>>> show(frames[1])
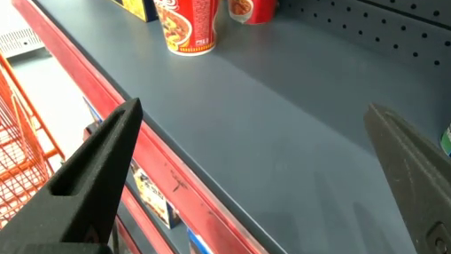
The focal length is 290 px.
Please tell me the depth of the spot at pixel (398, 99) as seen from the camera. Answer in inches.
Somewhere near 13.0 inches.
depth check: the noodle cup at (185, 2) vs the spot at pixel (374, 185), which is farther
My answer is the noodle cup at (185, 2).
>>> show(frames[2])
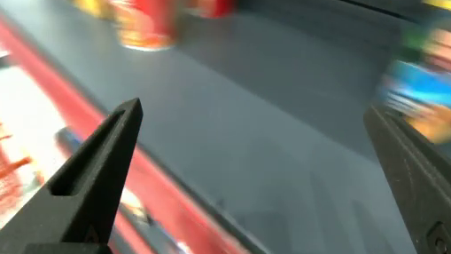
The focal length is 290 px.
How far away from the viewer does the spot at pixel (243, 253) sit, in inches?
The depth is 8.3 inches.
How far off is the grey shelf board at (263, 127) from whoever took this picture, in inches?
11.4 inches or so.
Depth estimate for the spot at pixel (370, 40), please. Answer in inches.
14.9 inches or so.
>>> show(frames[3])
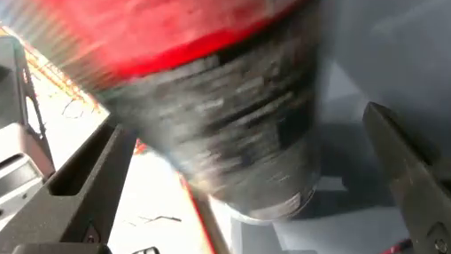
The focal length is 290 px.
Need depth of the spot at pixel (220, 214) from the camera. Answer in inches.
Its depth is about 7.5 inches.
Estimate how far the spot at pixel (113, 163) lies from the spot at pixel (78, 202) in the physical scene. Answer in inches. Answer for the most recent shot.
0.8 inches
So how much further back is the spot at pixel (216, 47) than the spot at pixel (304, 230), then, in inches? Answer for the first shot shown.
The spot at pixel (216, 47) sits 7.4 inches further back.
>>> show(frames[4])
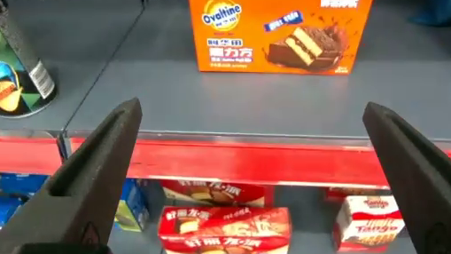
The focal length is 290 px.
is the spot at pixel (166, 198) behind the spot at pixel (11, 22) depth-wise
yes
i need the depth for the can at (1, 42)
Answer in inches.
11.0 inches.
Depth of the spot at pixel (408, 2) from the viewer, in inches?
About 18.5 inches.
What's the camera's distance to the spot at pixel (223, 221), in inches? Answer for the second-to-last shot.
I'd say 7.4 inches.
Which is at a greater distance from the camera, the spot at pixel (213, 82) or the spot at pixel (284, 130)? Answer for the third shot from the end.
The spot at pixel (213, 82).
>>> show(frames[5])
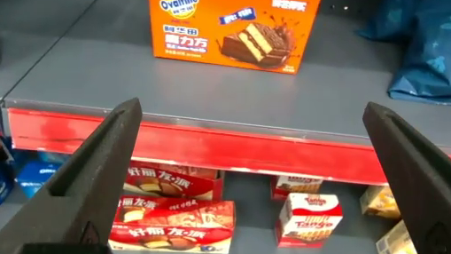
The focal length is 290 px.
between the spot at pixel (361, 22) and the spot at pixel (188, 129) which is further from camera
That would be the spot at pixel (361, 22).
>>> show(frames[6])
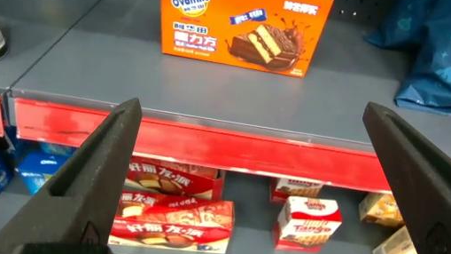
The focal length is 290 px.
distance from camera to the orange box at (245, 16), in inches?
Looks like 13.1 inches.
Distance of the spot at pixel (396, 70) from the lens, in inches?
Estimated at 16.4 inches.
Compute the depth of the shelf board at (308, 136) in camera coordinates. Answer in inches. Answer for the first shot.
The shelf board at (308, 136) sits about 11.4 inches away.
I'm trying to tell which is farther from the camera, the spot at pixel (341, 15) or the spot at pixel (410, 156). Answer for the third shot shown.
The spot at pixel (341, 15), by depth.
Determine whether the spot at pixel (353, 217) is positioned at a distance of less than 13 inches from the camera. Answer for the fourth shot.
no
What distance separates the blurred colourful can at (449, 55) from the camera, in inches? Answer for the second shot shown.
About 9.1 inches from the camera.
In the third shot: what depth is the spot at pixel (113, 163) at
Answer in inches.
3.7 inches.
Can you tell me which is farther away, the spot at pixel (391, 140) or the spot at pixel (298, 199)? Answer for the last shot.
The farther one is the spot at pixel (298, 199).
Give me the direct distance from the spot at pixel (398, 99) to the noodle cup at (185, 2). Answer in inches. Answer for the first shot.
Straight line: 11.1 inches.
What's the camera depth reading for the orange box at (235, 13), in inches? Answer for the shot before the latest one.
Looks like 13.0 inches.
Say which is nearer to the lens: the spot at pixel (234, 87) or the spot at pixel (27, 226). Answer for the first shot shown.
It looks like the spot at pixel (27, 226) is nearer.
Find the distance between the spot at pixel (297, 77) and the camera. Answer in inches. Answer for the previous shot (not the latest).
It's 14.7 inches away.
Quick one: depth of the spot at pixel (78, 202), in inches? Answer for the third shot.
That's 3.0 inches.
